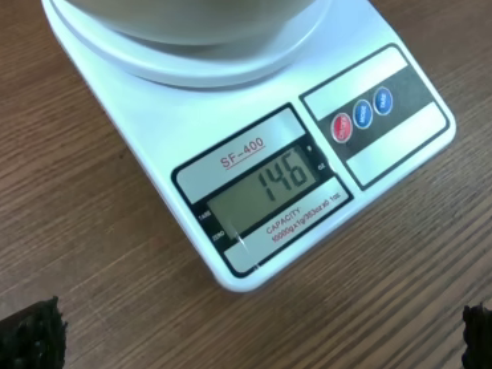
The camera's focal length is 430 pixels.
pre-approach TCP alignment for the scale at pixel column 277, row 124 (m) = 0.002 to the right; 0.004 up
hand lateral shift for the bowl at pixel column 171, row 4 (m) = 0.032 to the left
remaining TCP advance to the display at pixel column 268, row 187 (m) = 0.104
